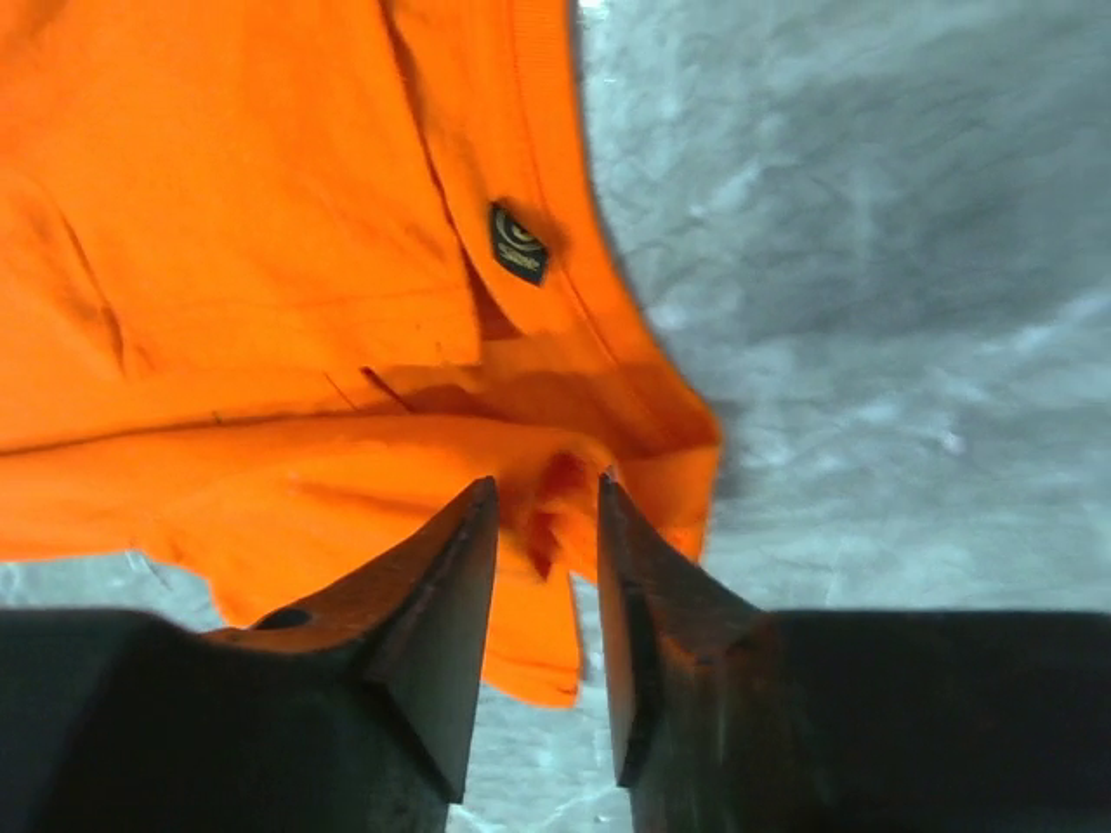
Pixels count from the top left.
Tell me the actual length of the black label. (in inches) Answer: That's around 0.7 in.
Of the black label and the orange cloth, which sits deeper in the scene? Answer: It would be the orange cloth.
